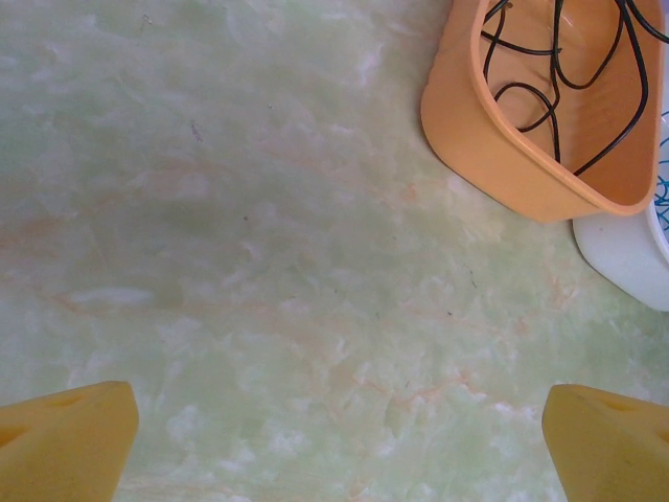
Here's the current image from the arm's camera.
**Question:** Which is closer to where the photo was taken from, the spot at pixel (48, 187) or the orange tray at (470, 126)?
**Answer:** the spot at pixel (48, 187)

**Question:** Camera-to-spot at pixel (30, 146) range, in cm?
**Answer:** 17.2cm

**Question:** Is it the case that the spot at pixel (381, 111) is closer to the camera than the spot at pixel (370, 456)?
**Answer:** nope

